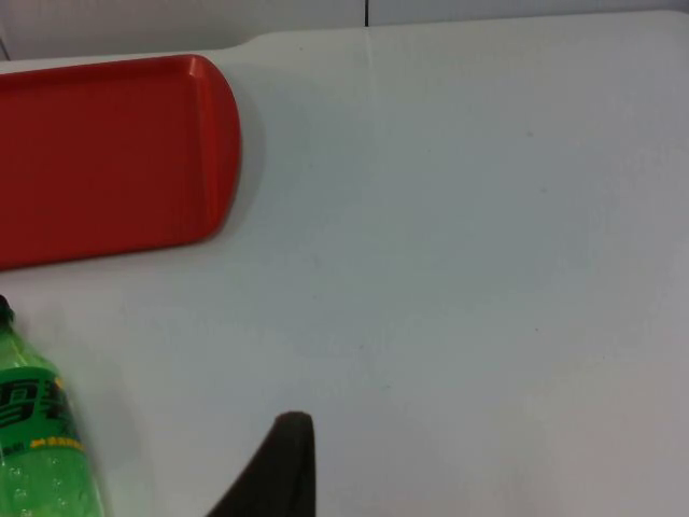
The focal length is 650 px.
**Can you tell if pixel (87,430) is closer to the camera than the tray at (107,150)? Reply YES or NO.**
YES

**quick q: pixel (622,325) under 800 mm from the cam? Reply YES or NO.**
YES

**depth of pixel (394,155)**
59.3 cm

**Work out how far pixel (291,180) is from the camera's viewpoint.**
57.5 cm

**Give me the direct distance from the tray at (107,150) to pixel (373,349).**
32.1 cm

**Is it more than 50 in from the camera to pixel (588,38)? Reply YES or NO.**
NO

